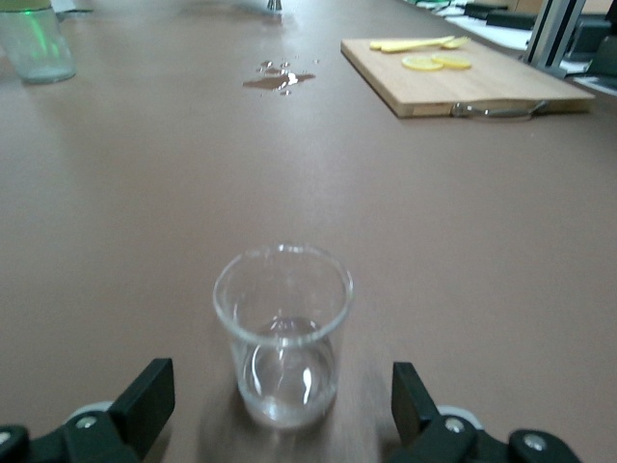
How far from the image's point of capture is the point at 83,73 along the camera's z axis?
1.763 ft

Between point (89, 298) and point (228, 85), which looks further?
point (228, 85)

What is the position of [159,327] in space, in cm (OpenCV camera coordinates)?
(-7.7, 4.8, 18.8)

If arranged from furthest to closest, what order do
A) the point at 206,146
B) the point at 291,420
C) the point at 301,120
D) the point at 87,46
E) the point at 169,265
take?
the point at 87,46 → the point at 301,120 → the point at 206,146 → the point at 169,265 → the point at 291,420

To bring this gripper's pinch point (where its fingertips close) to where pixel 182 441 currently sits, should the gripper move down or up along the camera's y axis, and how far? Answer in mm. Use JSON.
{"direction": "down", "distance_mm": 22}

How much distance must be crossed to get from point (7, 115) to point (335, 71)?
415 mm

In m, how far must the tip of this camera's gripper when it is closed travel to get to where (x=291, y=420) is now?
0.02

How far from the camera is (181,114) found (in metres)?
0.42

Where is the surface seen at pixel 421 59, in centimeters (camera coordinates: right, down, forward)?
(16.0, -25.1, 53.6)

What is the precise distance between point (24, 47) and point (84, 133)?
0.22 metres

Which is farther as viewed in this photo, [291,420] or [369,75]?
[369,75]

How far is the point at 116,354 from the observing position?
0.575 ft

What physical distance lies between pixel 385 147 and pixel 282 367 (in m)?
0.25

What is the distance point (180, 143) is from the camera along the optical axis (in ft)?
1.17

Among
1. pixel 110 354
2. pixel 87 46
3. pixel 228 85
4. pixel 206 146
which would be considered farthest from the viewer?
pixel 87 46

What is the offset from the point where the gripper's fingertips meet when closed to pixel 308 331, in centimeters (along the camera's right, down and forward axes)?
(1.0, -1.0, 2.3)

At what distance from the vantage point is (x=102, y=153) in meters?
0.34

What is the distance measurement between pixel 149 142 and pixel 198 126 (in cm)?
5.4

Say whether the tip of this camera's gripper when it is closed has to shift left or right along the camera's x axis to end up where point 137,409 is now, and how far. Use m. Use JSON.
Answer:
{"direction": "left", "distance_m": 0.044}

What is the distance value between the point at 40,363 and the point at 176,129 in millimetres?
269

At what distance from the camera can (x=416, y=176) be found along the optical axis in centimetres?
31.1

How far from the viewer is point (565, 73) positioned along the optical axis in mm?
547

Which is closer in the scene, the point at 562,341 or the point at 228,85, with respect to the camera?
the point at 562,341

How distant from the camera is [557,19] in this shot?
0.52m

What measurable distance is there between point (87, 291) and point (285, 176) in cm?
16.7

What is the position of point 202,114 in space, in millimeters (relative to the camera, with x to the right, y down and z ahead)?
(-121, -133, 417)

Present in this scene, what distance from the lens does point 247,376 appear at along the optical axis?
0.17 meters
